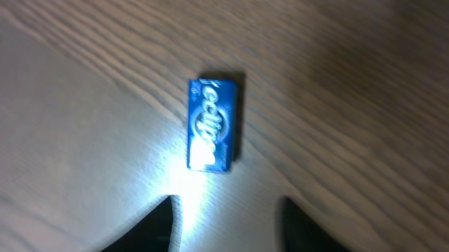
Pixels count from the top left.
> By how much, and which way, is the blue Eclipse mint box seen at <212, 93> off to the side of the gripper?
Left: 1.0 cm
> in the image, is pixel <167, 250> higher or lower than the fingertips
Lower
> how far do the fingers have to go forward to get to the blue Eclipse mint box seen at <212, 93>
10.5 cm
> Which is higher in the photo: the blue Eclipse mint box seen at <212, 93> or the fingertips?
The blue Eclipse mint box seen at <212, 93>
